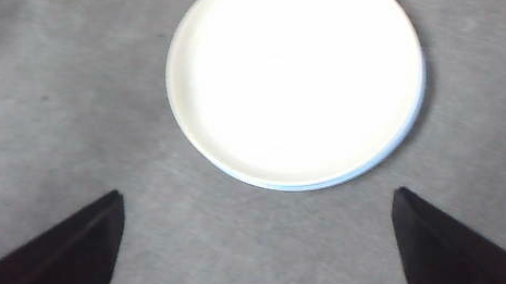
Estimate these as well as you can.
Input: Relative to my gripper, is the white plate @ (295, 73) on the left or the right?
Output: right
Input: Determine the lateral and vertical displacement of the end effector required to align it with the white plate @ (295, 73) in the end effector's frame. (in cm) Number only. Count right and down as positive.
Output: (3.2, 7.0)
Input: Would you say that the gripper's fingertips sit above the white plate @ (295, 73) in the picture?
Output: no
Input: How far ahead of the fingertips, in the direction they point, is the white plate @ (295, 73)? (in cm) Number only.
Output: 29.6
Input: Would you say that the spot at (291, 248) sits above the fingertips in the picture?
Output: no
